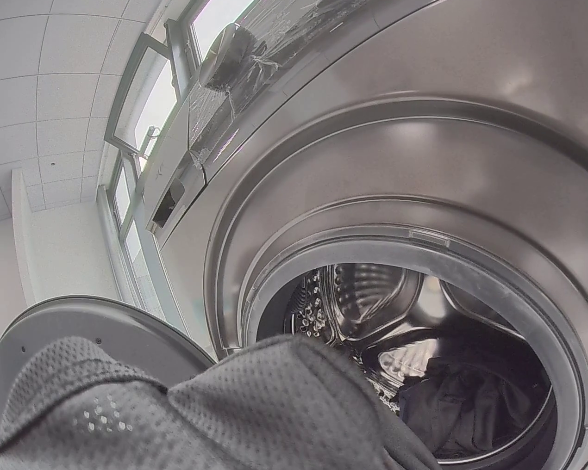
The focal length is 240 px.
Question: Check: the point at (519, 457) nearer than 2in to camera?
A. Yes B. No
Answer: B

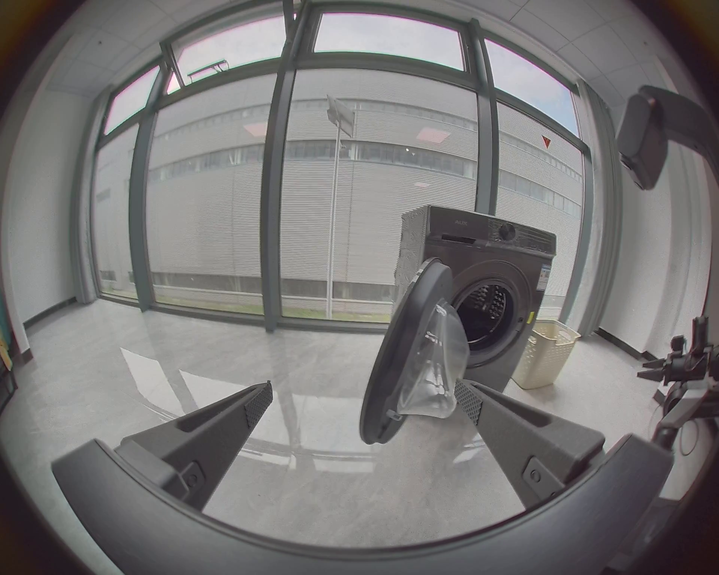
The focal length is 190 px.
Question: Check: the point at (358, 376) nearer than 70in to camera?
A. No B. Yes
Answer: B

